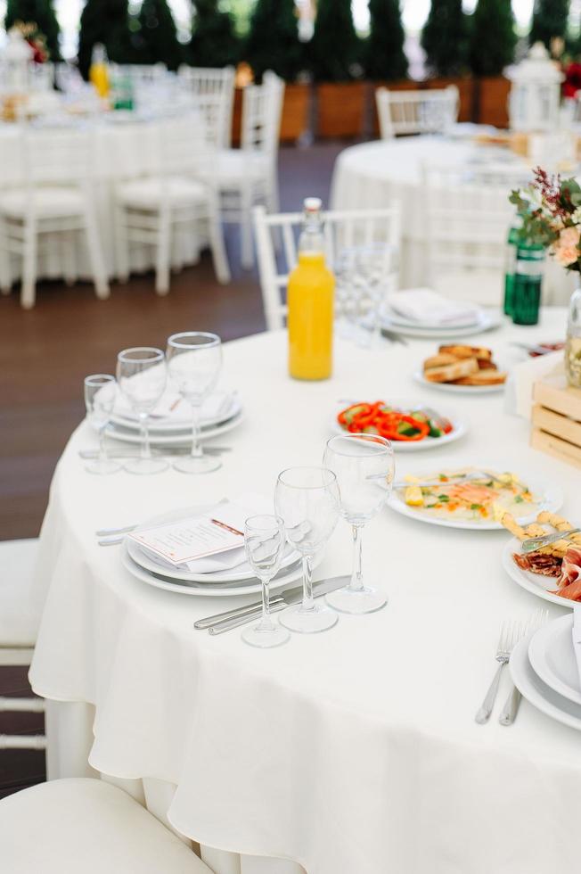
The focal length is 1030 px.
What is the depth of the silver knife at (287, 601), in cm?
131.5
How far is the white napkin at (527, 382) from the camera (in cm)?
181.6
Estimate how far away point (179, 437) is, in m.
1.825
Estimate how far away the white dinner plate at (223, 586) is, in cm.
131.7
